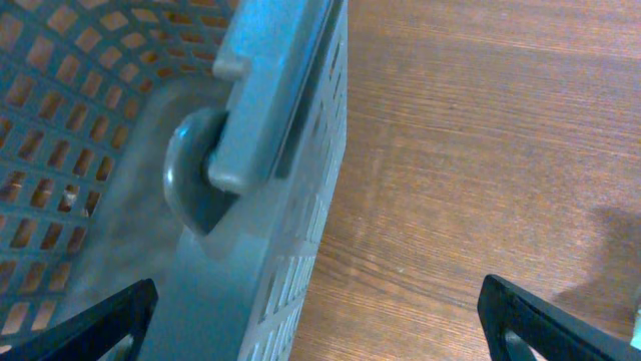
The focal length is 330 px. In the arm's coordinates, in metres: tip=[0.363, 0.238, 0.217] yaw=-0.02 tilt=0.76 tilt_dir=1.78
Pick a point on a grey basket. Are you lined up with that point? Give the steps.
Grey basket: at (132, 71)
Spot straight below the gripper: (369, 281)
Error right in the image ≈ -0.235 m
Error up in the image ≈ 0.207 m
Image right, in the arm's axes = (cos(yaw), sin(yaw)) = (cos(-0.02), sin(-0.02)) = (1.000, -0.020)
Image up, in the arm's axes = (-sin(yaw), cos(yaw)) = (0.020, 1.000)
Move = error right × image right + error up × image up = -0.235 × (1.000, -0.020) + 0.207 × (0.020, 1.000) = (-0.231, 0.212) m
Goal = tip + move = (0.363, 0.238) + (-0.231, 0.212) = (0.132, 0.450) m
Distance to move = √((-0.231)² + 0.212²) = 0.314 m
Lined up (within 0.02 m)? 0.314 ≥ 0.02, so no
